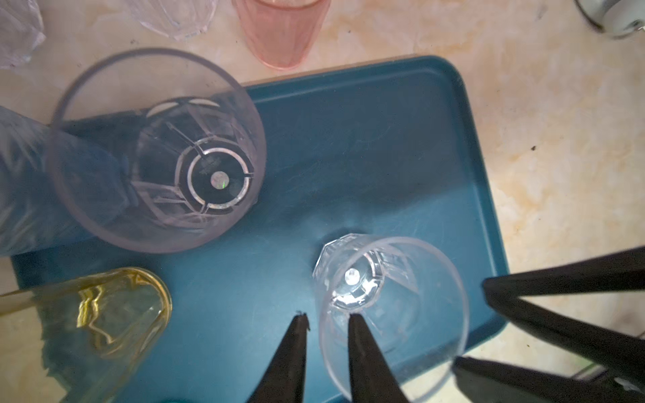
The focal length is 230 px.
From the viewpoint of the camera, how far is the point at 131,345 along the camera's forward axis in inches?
6.71

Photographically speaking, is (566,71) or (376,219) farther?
(566,71)

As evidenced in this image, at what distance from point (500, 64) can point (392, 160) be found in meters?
0.174

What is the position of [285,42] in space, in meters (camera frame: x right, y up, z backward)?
(-0.029, 0.105, -0.162)

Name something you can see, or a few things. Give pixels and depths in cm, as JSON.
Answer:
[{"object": "tray", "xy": [366, 139], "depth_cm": 21.6}]

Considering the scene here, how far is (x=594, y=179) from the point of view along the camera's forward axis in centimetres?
28.1

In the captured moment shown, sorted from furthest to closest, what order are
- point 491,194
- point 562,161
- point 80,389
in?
point 562,161 > point 491,194 > point 80,389

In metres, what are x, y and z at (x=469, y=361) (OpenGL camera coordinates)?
(0.062, -0.067, -0.099)

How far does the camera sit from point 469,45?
248 millimetres

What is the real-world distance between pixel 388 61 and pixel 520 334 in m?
0.309

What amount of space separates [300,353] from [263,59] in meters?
0.206

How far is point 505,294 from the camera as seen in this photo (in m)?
0.123

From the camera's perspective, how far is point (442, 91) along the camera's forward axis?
0.235 metres

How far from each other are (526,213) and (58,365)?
0.439 meters

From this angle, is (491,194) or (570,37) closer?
(491,194)

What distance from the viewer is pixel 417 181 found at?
22.6 cm

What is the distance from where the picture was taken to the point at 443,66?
0.231 metres

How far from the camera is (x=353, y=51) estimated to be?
0.219 m
